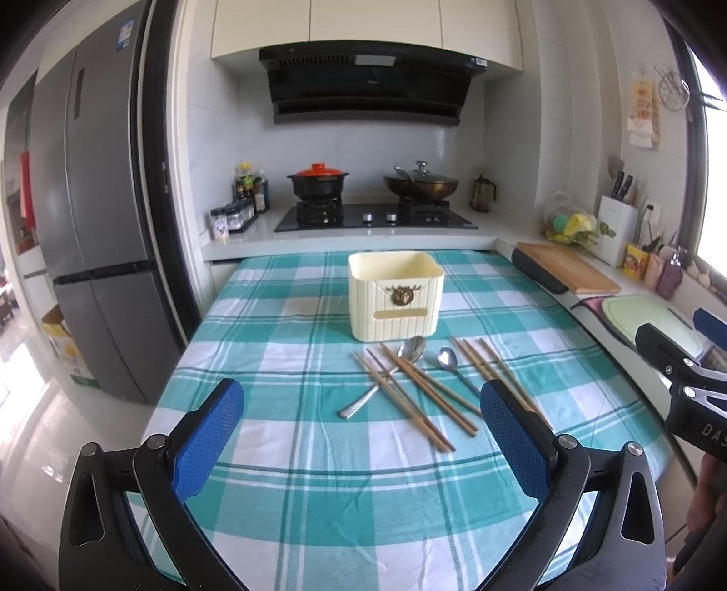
| the surface at [588, 420] vs the surface at [164, 385] nearer | the surface at [588, 420] |
| greater camera distance (the surface at [323, 323], the black hood at [370, 82]) | the black hood at [370, 82] |
| the red-lidded pot at [318, 180] observed depth | 98 centimeters |
| depth of the lidded wok at [420, 182] | 96 centimeters |
| front-most of the surface at [381, 282], the surface at [501, 144] | the surface at [381, 282] |
| range to the surface at [380, 413] | 37 centimeters |
| distance between the lidded wok at [420, 182] and the black hood at [370, 82] | 53 centimeters |
